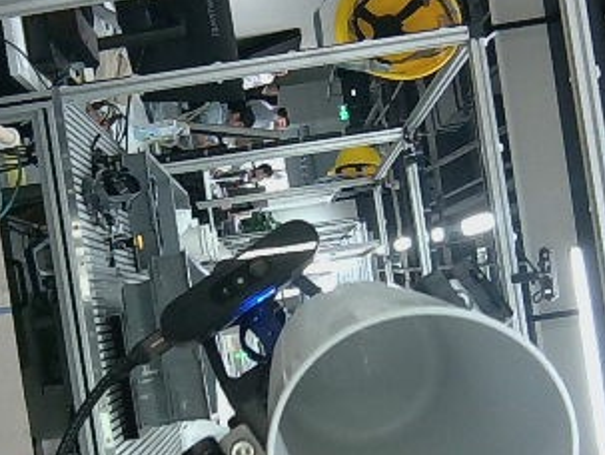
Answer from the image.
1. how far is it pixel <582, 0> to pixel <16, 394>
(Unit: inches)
Approx. 42.0 inches
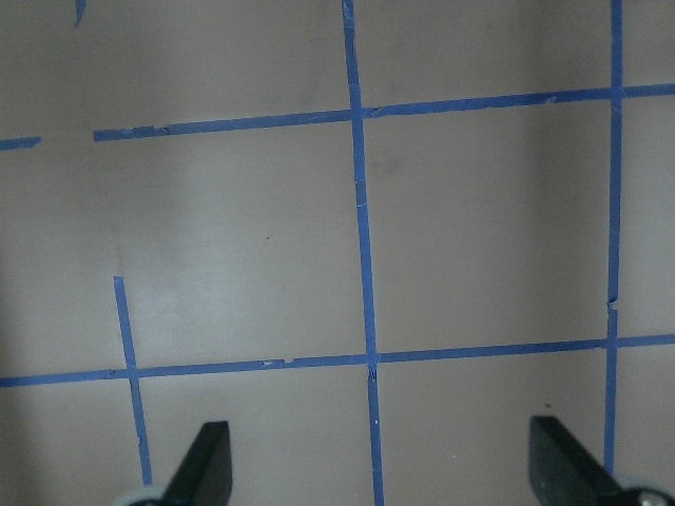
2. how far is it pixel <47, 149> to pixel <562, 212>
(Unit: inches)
Approx. 19.6 inches
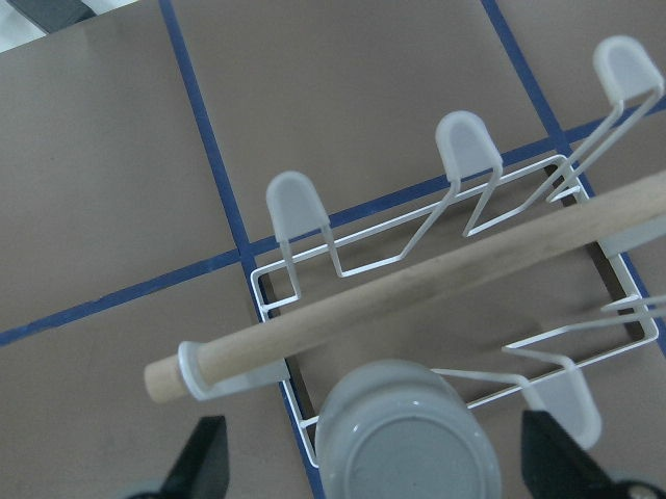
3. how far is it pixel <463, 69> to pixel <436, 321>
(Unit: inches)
Approx. 7.5 inches
